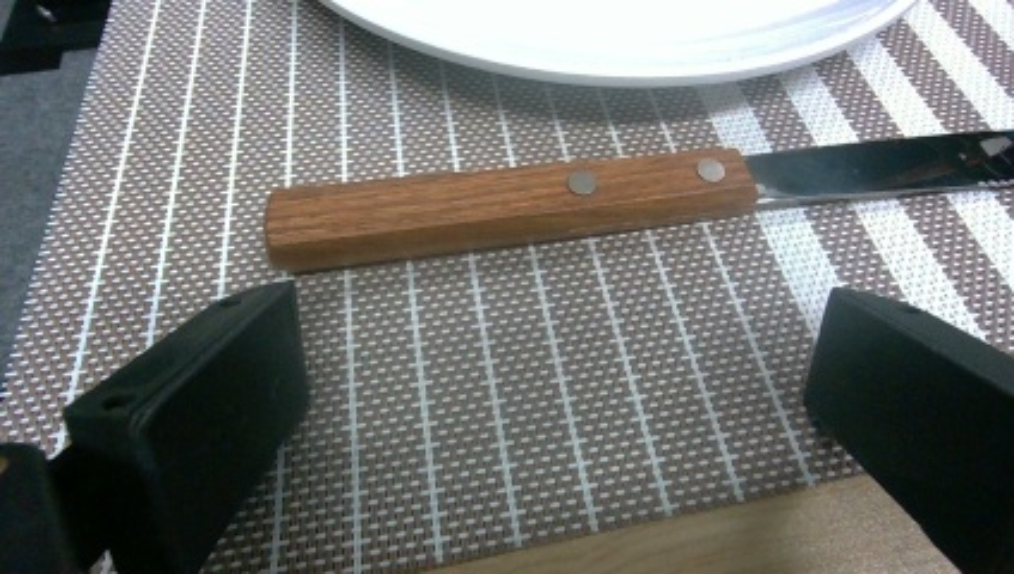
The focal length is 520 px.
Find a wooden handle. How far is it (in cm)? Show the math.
Location: (388, 221)
Endpoints: (265, 233), (750, 179)
Size in the image = √((750 - 265)² + (233 - 179)²) = 488 px
Physical size ≈ 9.6 cm
Distance = focal length · physical size / size in the image = 520 · 9.6 / 488 = 10.2 cm
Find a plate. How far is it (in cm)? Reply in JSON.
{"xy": [491, 41], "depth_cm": 11.4}
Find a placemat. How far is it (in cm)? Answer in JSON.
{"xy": [558, 381], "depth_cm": 9.6}
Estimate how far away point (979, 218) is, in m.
0.114
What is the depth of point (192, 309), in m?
0.102
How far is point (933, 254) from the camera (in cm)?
10.9
